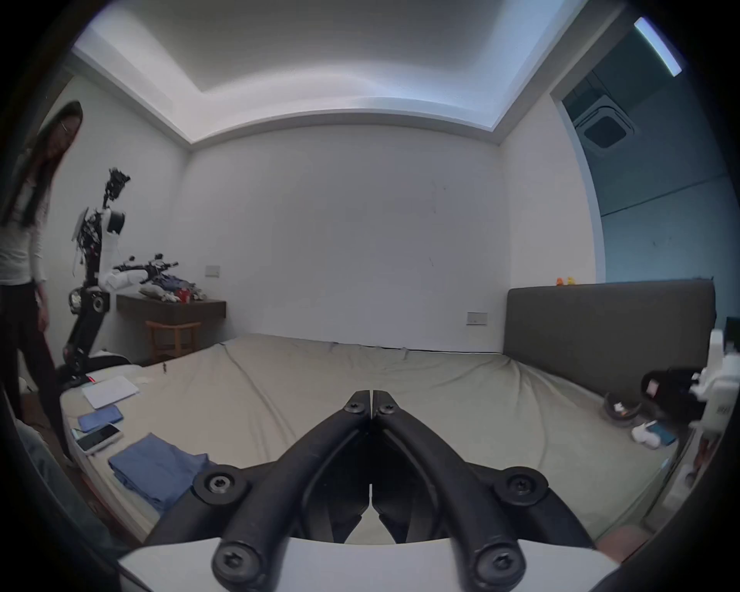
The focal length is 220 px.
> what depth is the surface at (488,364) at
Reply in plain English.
Looks like 1.18 m.
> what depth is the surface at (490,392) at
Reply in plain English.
Looks like 0.79 m.
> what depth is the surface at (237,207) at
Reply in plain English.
Looks like 1.57 m.
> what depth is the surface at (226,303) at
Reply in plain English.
Looks like 1.59 m.
